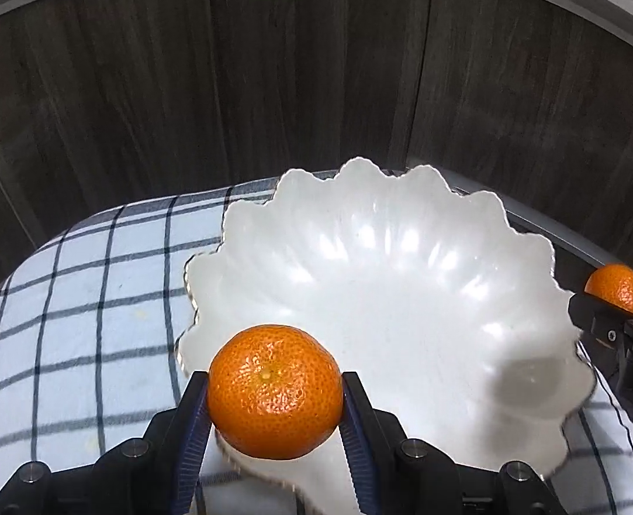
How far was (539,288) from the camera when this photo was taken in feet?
0.823

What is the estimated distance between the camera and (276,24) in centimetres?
49.6

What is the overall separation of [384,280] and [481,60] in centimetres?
34.3

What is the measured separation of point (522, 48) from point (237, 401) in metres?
0.501

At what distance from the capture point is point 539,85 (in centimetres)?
36.9

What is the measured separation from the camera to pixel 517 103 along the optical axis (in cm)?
40.4

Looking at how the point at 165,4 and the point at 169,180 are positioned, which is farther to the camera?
the point at 169,180

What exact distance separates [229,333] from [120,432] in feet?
0.349

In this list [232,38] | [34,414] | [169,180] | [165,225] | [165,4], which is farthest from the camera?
[169,180]

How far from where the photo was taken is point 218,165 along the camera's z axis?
2.454 ft

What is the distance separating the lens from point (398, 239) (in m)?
0.316

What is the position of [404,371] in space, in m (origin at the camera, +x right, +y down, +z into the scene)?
(0.065, 0.080, 0.243)

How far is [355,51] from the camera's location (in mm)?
475

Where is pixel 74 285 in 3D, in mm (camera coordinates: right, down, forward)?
(-224, 22, 278)

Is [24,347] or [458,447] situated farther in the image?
[24,347]

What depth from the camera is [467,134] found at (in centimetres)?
47.5

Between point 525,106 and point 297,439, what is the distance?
49.9 cm
